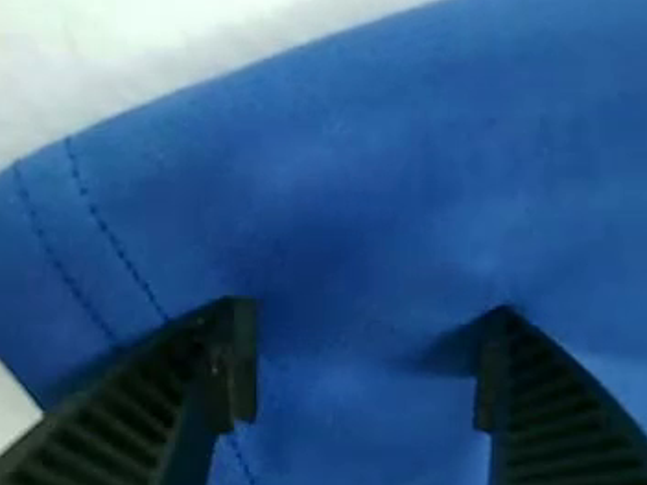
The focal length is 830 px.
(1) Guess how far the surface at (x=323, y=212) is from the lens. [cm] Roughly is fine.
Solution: 12 cm.
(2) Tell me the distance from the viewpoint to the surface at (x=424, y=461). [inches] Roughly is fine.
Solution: 6 in.
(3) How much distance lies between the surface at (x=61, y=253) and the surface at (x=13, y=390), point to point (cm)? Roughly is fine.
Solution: 3 cm.
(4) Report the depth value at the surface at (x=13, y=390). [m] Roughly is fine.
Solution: 0.14 m.
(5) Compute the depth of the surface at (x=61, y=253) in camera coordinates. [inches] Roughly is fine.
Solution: 5 in.
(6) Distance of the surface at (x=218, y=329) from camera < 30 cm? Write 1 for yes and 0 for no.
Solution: 1
